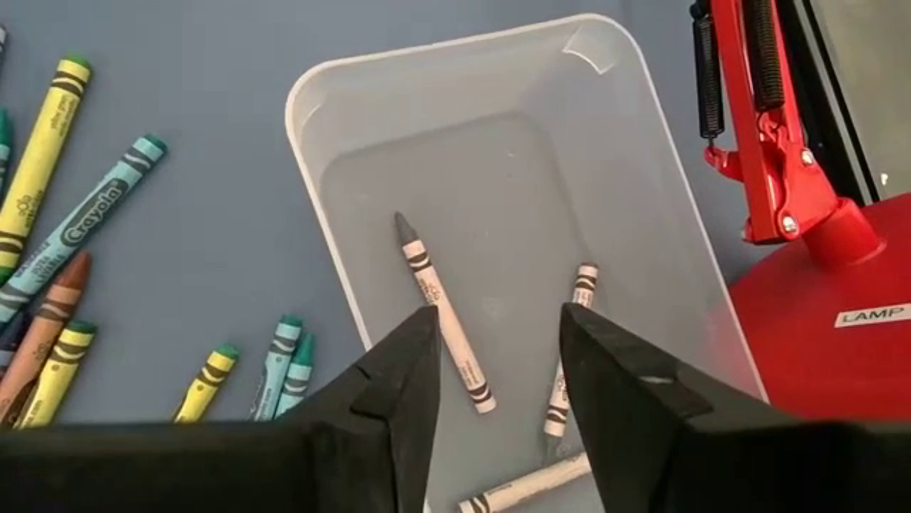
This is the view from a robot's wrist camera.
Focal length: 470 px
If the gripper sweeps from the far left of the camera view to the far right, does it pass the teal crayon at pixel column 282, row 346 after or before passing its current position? before
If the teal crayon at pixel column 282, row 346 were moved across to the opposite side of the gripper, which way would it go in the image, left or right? right
